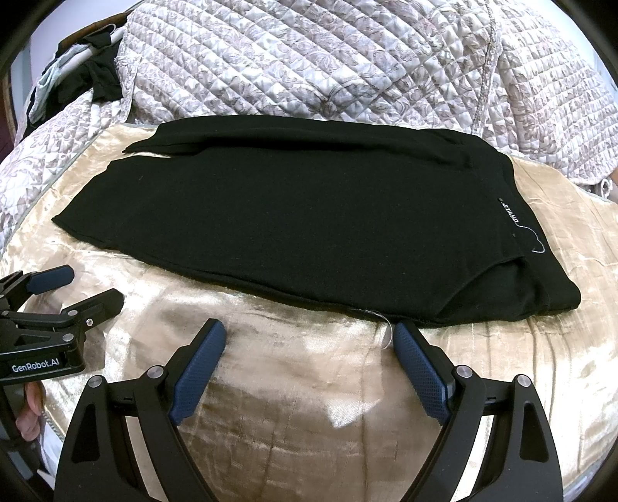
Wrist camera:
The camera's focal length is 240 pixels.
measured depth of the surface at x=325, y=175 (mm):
201
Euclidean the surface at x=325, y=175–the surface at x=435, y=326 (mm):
153
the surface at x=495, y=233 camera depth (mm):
142
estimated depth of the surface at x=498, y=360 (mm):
87
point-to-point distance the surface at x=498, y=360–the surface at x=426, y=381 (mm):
60
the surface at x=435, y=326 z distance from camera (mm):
106
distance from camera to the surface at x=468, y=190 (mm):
181
